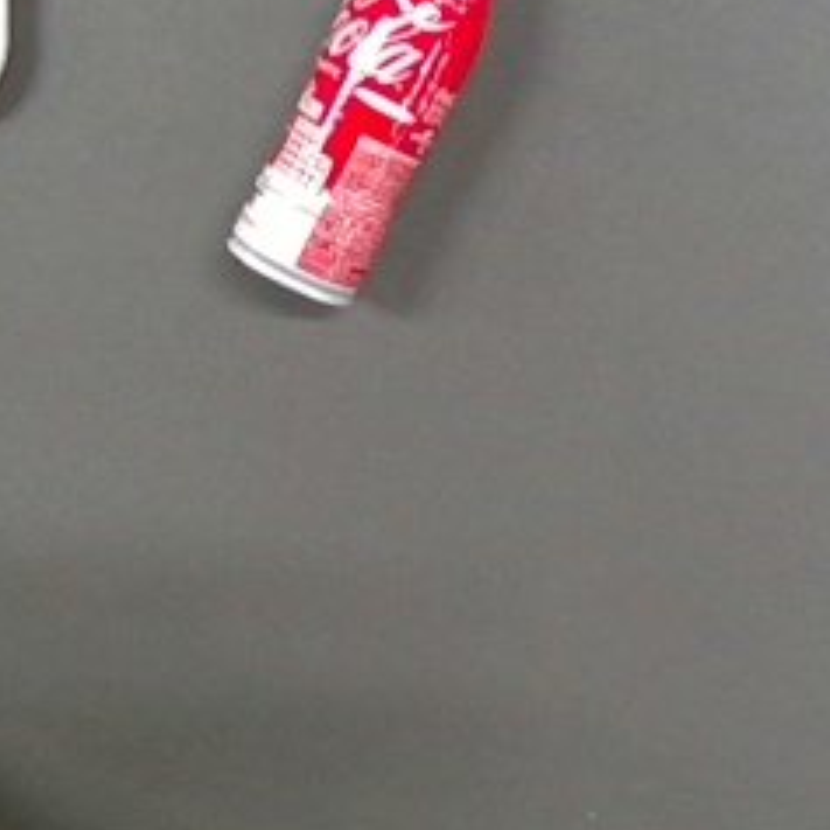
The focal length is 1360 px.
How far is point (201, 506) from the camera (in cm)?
56.8
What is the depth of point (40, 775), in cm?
59.4
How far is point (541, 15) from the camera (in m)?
0.53
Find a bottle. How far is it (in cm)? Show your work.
Pixel: (397, 54)
Edges: (337, 20), (463, 82)
Apparent span = √((463 - 337)² + (82 - 20)²) = 140 px
Real span ≈ 5.0 cm
Distance = focal length · real span / apparent span = 1360 · 5.0 / 140 = 48.6 cm
